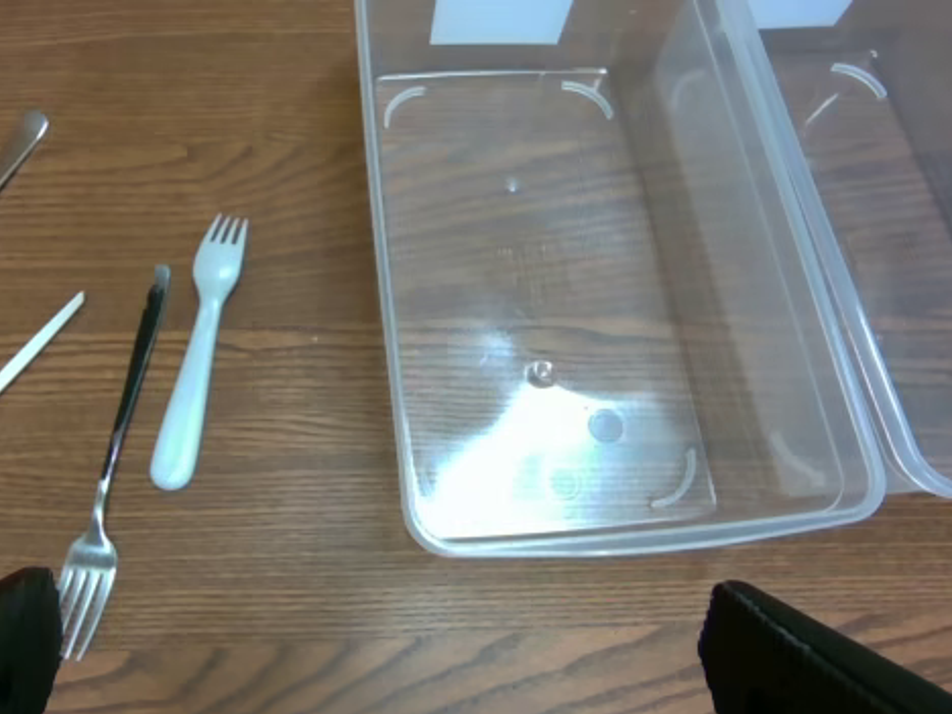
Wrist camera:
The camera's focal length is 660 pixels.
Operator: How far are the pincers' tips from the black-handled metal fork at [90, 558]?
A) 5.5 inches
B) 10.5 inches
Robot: B
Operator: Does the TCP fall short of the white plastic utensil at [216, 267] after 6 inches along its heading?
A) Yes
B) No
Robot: A
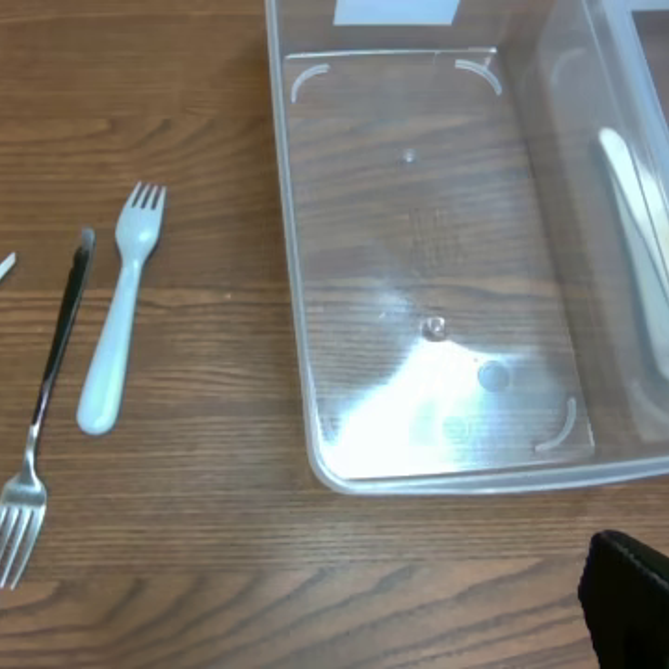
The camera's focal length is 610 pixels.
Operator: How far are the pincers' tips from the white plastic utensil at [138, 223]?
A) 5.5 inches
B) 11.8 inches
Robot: B
